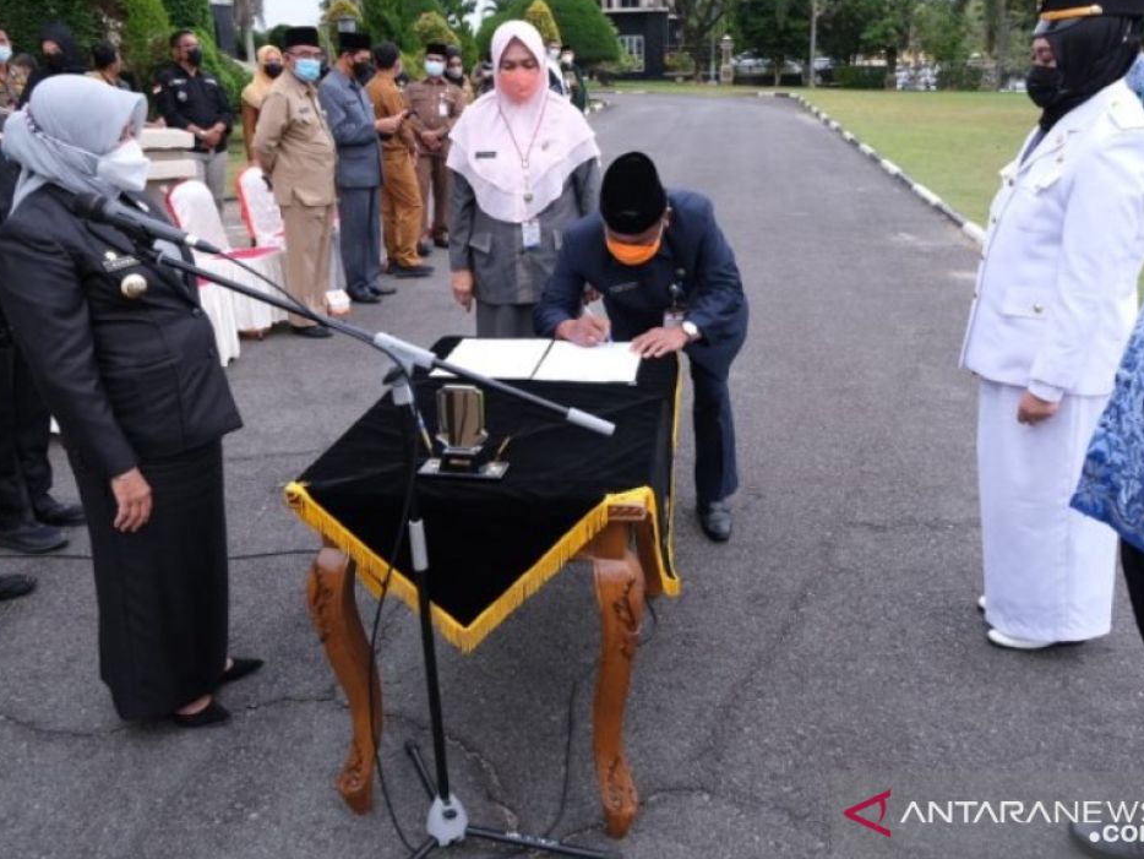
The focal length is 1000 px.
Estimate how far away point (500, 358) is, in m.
3.275
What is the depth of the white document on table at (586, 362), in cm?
321.5
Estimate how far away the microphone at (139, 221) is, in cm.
206.8
